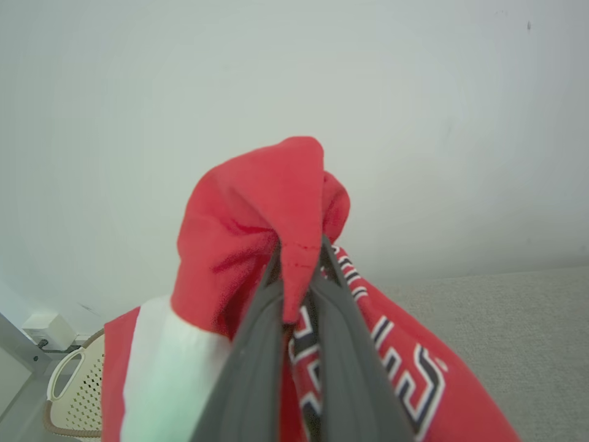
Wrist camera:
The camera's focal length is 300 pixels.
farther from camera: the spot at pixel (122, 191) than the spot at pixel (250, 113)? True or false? true
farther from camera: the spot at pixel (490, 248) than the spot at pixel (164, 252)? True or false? false
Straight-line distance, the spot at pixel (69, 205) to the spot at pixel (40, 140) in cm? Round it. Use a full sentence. Going straight from the spot at pixel (69, 205) to the spot at pixel (40, 140) covers 10 cm.
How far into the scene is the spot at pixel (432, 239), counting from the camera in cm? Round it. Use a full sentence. The camera depth at the spot at pixel (432, 239) is 42 cm.
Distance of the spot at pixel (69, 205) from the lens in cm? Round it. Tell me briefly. The spot at pixel (69, 205) sits 45 cm from the camera.
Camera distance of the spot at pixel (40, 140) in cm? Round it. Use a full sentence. The spot at pixel (40, 140) has a depth from the camera of 40 cm.
